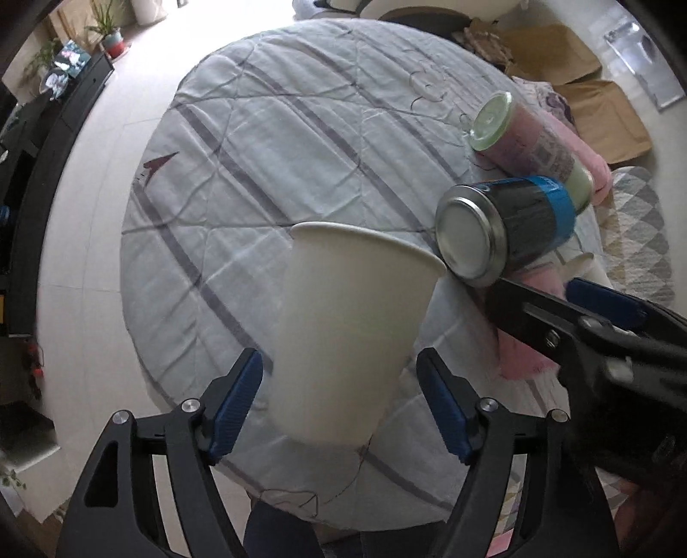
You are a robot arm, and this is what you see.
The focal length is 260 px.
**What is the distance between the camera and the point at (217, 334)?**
134 millimeters

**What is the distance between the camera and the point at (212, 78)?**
151 millimeters

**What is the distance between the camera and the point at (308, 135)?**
160 millimeters

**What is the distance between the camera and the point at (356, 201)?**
162 millimeters

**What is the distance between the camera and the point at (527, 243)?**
122 millimeters

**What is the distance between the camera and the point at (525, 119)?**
136 millimeters

